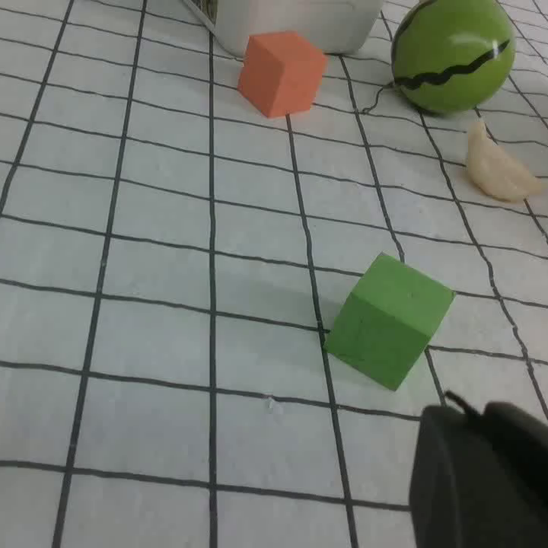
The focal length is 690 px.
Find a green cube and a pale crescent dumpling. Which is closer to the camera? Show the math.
Green cube: pixel (398, 303), depth ≈ 27.0 cm
Pale crescent dumpling: pixel (502, 177), depth ≈ 40.3 cm
Depths: 27.0 < 40.3
Closer to the camera: green cube
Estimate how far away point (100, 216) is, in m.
0.320
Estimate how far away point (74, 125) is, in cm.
36.6
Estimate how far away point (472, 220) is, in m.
0.385
